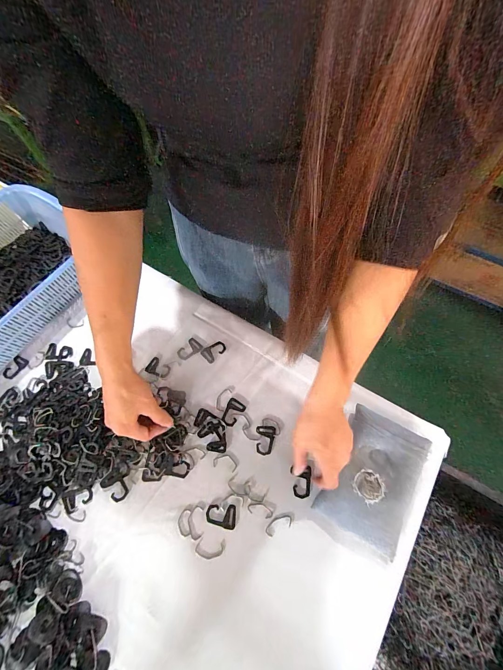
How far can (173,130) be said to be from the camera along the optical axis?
42.0 centimetres

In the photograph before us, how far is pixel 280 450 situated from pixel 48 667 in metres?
0.372

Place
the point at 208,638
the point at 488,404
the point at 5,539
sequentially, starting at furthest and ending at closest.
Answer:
the point at 488,404 → the point at 5,539 → the point at 208,638

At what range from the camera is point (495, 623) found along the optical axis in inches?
16.78

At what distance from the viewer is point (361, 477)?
38.9cm

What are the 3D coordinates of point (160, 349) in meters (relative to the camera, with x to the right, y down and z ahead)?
(-0.163, 0.026, 0.513)

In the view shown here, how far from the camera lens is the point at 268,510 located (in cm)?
40.6

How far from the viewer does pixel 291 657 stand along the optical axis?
0.345 metres

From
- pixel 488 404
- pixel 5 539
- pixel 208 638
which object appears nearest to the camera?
pixel 208 638

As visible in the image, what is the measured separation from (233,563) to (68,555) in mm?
229

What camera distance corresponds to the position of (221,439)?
0.447 m

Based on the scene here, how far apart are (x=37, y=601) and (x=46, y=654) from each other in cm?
5.6

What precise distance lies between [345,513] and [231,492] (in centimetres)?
15.8

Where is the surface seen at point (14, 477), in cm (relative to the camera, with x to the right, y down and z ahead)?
(-35.2, 21.1, 42.5)

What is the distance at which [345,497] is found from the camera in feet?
1.260

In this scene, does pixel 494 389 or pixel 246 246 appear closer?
pixel 246 246

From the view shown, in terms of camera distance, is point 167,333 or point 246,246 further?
point 167,333

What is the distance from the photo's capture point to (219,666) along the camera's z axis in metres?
0.343

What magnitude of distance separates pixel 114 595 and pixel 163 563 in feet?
0.232

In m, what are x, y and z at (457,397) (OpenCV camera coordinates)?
(0.812, 0.245, 1.129)

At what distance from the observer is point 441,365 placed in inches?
47.14

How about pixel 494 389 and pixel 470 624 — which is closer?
pixel 470 624

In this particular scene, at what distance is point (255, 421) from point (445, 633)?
1.323ft
